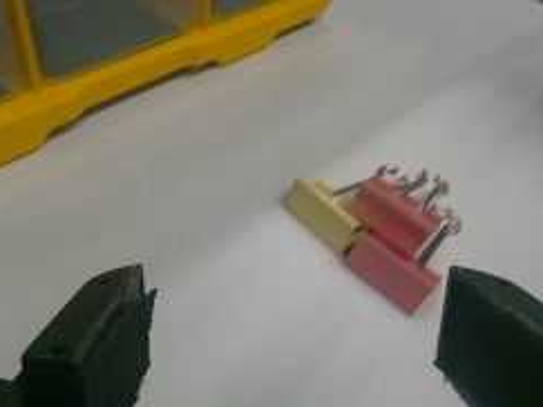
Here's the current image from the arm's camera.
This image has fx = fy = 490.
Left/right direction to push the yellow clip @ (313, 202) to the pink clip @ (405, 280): right.
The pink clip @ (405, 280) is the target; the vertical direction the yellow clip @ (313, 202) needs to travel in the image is down.
